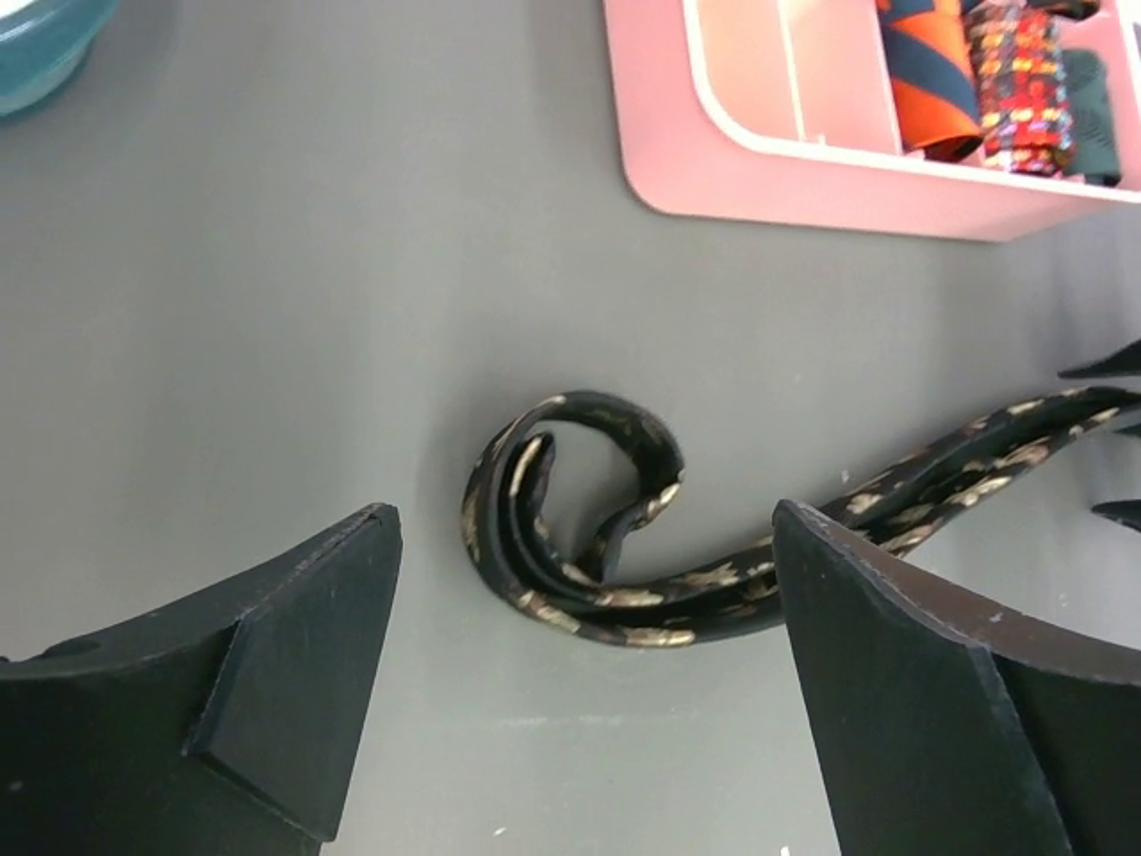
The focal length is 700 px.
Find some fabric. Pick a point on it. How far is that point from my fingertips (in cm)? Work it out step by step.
Where the fingertips would meet: pixel (584, 519), depth ~ 14.9 cm
Fabric: pixel (924, 43), depth ~ 32.6 cm
Ahead = object depth - fingertip depth = 32.6 - 14.9 = 17.7 cm
Right of the fingertips ~ 16.2 cm
Down from the fingertips ~ -20.1 cm
Total distance = sqrt(ahead**2 + right**2 + down**2) = sqrt(17.7**2 + 16.2**2 + (-20.1)**2) = 31.3 cm
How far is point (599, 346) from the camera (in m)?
0.325
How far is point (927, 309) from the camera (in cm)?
41.5
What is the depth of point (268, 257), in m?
0.273
